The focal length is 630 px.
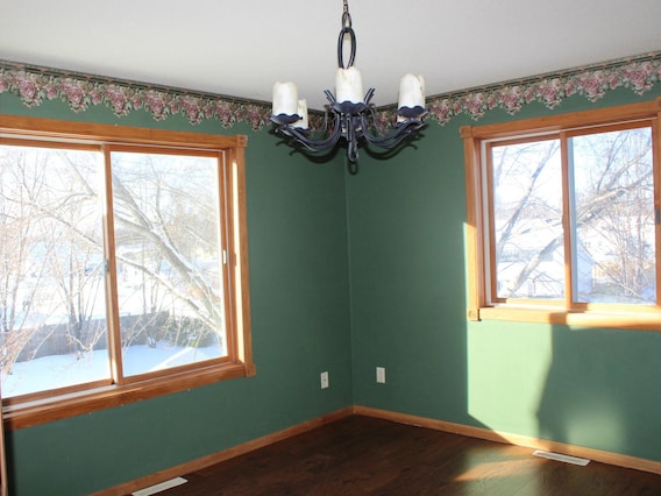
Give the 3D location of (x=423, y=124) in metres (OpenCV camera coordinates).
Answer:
(0.35, -0.47, 2.39)

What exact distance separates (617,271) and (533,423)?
3.57 feet

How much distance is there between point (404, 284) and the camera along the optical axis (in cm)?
463

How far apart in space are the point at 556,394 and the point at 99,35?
326 centimetres

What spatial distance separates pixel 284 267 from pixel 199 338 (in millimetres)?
790

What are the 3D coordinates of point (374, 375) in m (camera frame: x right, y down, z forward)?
(0.33, 0.98, 4.84)

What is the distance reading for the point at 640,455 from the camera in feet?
12.0

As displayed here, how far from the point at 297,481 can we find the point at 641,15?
9.63 ft

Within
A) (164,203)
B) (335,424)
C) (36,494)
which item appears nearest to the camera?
(36,494)

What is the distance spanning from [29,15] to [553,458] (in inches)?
143

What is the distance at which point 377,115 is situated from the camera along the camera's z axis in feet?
15.3

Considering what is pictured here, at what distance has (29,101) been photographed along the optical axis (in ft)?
10.5

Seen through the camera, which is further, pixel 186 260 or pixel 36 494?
pixel 186 260

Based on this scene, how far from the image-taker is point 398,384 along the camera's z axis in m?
4.70

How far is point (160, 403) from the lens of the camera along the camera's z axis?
12.2 ft

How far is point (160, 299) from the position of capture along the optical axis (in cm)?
385

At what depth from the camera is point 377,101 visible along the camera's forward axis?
14.3 feet

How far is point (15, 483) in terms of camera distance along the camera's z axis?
3.10m

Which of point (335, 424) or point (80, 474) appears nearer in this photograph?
point (80, 474)

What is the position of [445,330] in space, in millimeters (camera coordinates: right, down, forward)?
(800, 573, 4429)

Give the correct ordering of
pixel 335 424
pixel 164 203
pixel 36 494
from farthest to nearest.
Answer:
pixel 335 424 → pixel 164 203 → pixel 36 494

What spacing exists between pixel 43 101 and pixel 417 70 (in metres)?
2.02

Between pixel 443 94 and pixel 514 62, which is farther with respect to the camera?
pixel 443 94
